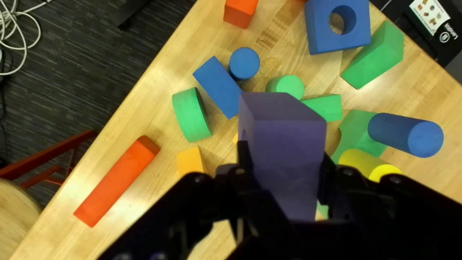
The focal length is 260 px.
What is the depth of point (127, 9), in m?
1.279
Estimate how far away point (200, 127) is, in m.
0.384
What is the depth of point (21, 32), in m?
1.335
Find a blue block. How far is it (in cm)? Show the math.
Position in the image: (214, 78)
Opposite edges: (210, 96), (232, 78)
Apparent span = sqrt((232 - 210)**2 + (96 - 78)**2) = 28 px
Actual span ~ 3.6 cm
Distance = focal length * actual span / apparent span = 260 * 3.6 / 28 = 33.4 cm
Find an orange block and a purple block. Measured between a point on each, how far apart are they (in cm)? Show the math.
Orange block: at (140, 154), depth ~ 38.4 cm
Purple block: at (283, 127), depth ~ 14.3 cm
Difference in the image plane ~ 16.4 cm
Depth difference = 38.4 - 14.3 = 24.1 cm
Straight-line distance = sqrt(difference in the image plane**2 + depth difference**2) = sqrt(16.4**2 + 24.1**2) = 29.2 cm
